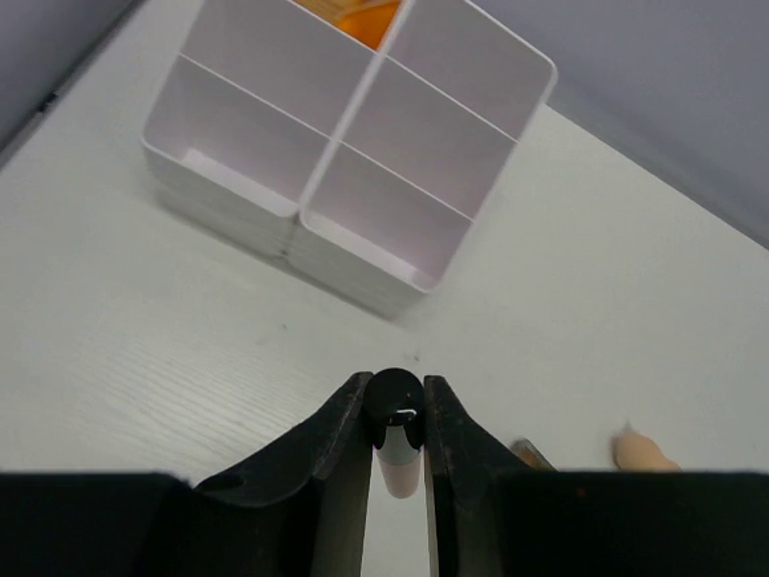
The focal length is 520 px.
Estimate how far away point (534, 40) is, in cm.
47.4
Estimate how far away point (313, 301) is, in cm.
36.1
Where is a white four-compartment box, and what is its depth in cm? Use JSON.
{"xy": [349, 159], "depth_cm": 30.1}
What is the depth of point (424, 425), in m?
0.118
